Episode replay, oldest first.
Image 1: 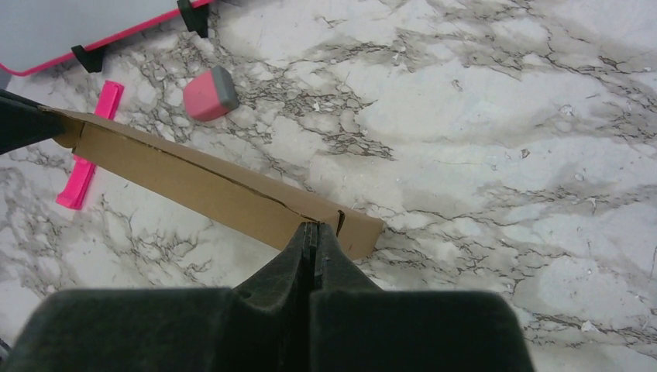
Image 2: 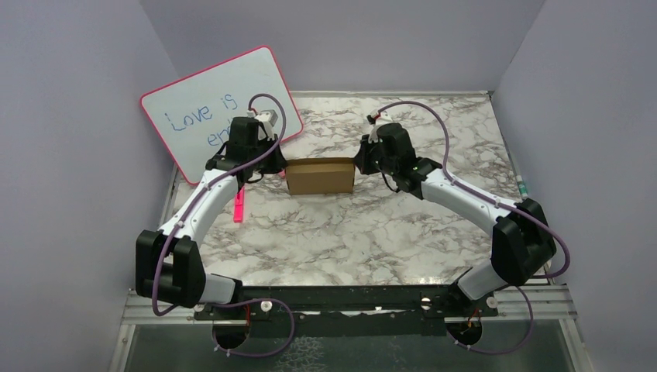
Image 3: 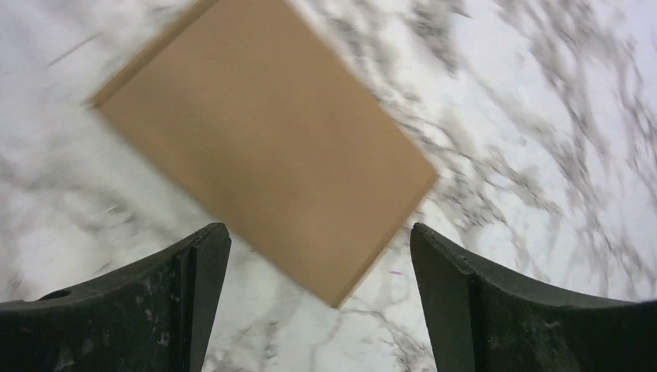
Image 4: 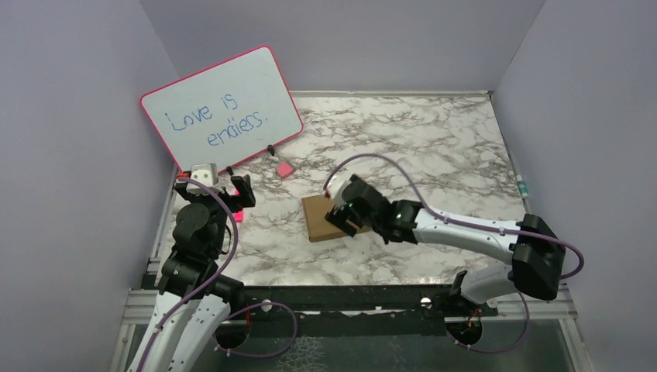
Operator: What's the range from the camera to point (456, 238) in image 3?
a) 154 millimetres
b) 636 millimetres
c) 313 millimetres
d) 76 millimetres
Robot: c
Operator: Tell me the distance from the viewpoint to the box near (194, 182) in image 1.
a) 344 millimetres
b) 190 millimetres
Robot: b
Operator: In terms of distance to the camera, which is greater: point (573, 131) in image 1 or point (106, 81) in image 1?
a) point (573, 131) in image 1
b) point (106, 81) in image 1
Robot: b
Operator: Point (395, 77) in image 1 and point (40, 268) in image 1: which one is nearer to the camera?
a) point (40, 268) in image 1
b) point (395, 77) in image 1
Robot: b
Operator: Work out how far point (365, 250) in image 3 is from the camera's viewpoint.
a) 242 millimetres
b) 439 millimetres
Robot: a
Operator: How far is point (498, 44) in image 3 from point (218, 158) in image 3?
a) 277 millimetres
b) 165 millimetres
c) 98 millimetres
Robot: a
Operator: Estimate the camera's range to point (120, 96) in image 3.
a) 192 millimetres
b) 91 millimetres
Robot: a
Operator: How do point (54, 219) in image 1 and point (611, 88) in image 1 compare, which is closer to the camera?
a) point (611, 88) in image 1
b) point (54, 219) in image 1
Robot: a
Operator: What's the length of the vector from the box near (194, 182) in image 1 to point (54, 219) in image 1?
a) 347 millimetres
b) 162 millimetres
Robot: a
